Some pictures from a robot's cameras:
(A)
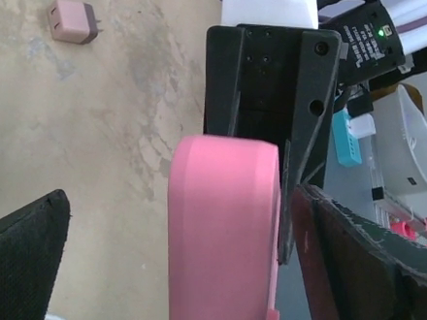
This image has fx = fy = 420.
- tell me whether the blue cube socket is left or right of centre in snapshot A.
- right
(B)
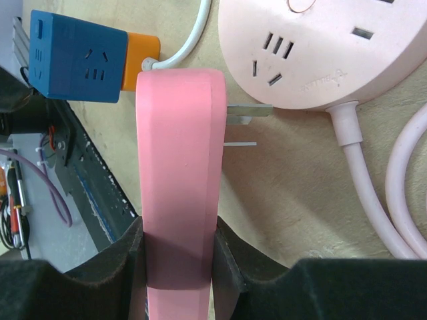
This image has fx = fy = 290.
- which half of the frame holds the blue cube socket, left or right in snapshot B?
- left
